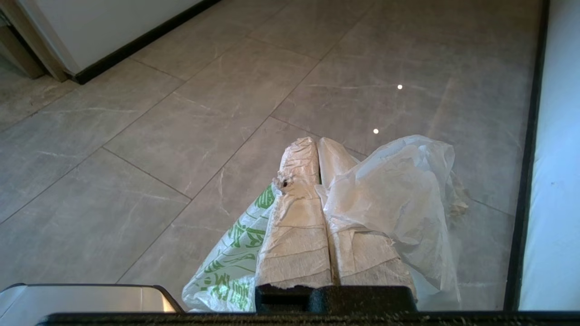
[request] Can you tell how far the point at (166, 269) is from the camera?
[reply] Approx. 28.6 inches.
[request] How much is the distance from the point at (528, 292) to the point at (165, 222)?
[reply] Approx. 35.4 inches.
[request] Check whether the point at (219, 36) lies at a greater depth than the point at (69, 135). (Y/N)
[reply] Y.
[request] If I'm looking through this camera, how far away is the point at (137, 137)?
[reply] Approx. 39.9 inches.
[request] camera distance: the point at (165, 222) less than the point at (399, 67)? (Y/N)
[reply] Y.
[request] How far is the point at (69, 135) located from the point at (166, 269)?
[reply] Approx. 26.2 inches.
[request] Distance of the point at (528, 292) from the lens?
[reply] Approx. 25.4 inches.
